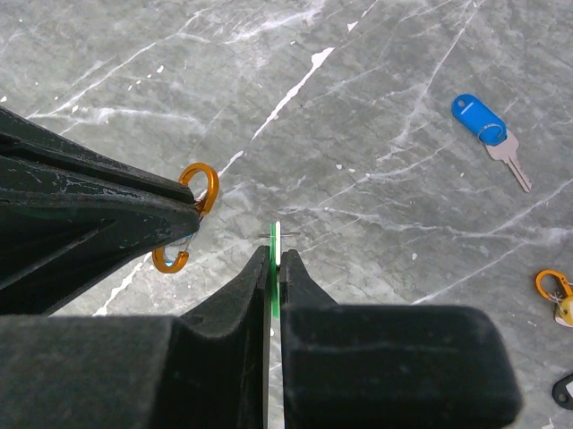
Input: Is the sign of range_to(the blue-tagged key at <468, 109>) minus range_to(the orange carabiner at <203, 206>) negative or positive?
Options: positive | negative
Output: positive
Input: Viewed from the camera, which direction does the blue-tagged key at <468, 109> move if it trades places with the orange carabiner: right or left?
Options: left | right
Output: left
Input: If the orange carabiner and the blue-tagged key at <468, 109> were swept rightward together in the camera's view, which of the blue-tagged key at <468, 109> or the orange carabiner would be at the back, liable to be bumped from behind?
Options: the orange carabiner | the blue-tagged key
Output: the orange carabiner
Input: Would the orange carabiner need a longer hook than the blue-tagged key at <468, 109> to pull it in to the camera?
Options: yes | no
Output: no
